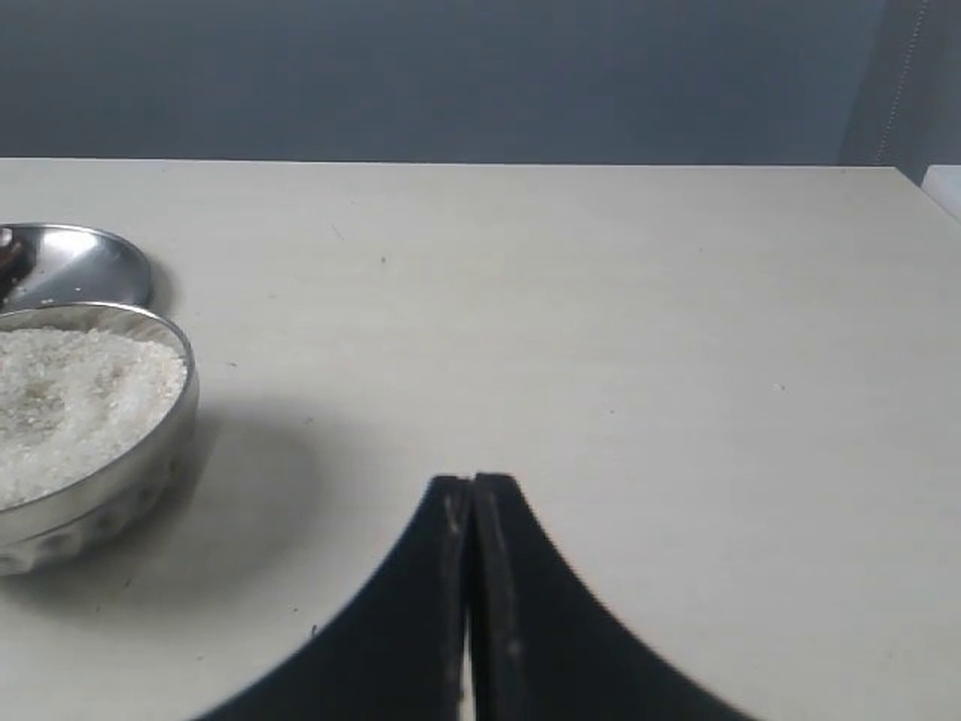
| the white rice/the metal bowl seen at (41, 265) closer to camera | white rice |
